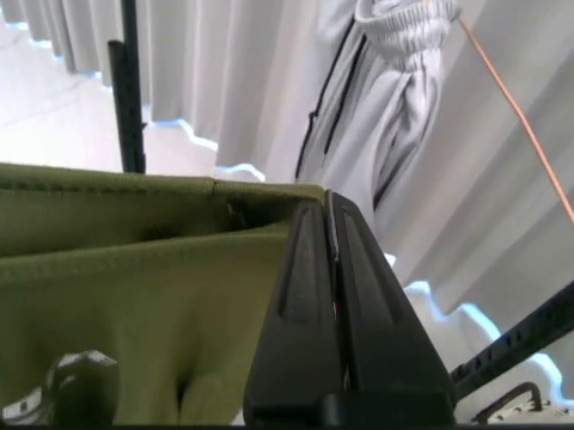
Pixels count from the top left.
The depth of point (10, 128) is 146 centimeters.
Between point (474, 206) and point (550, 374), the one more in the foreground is point (474, 206).
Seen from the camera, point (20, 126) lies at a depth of 148 centimeters.
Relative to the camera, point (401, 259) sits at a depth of 131 centimeters.
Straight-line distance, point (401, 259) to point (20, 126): 150 centimeters.
